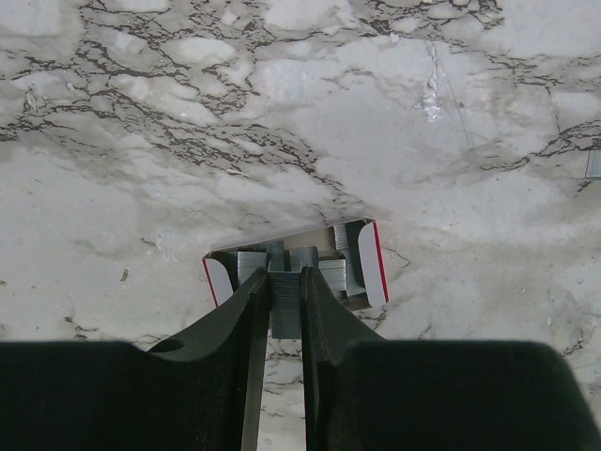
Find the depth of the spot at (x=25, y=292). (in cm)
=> Around 16.4 cm.
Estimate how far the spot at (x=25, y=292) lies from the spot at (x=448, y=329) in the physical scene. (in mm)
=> About 197 mm.
